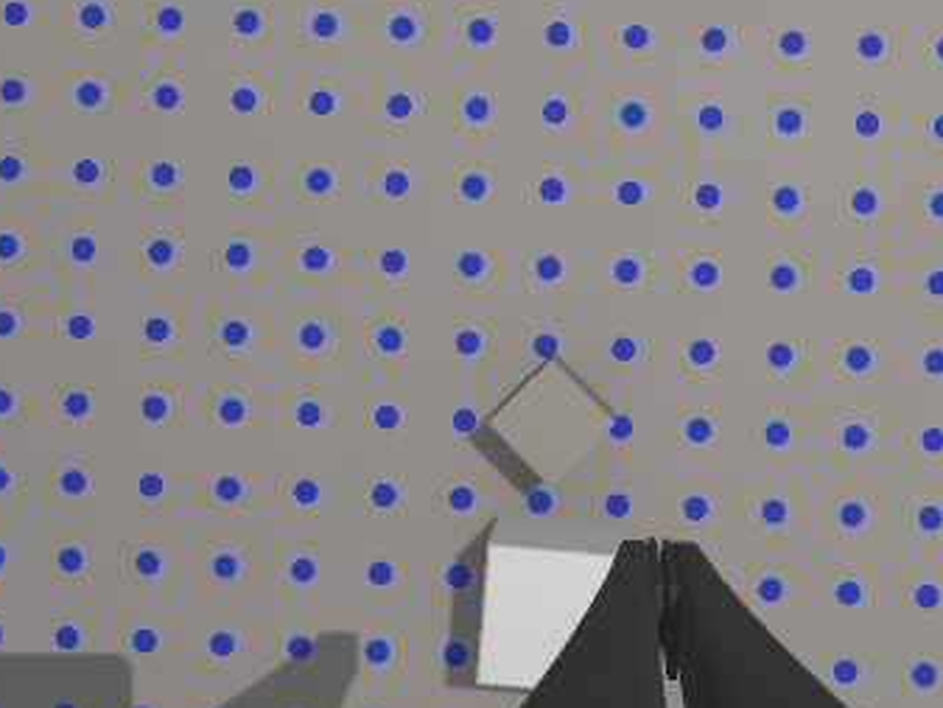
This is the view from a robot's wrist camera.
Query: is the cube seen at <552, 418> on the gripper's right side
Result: No
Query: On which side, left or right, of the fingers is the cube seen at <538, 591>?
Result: Left
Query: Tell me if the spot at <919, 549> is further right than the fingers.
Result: Yes
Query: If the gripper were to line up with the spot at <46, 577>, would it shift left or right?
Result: Left
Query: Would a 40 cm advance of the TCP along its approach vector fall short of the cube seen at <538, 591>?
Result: No
